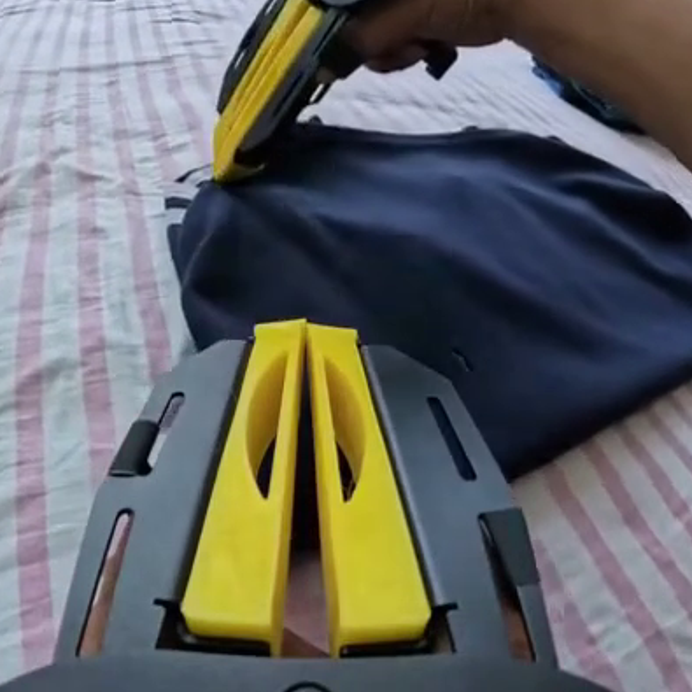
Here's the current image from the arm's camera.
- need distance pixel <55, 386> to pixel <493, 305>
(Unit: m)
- Close to 0.302 m.
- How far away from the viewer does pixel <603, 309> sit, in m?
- Maybe 0.402 m.
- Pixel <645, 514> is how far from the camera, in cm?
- 28.7 cm from the camera.
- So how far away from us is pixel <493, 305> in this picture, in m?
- 0.357 m, roughly.
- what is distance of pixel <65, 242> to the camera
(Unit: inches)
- About 13.6 in.
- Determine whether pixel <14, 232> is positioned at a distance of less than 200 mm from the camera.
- Nope.
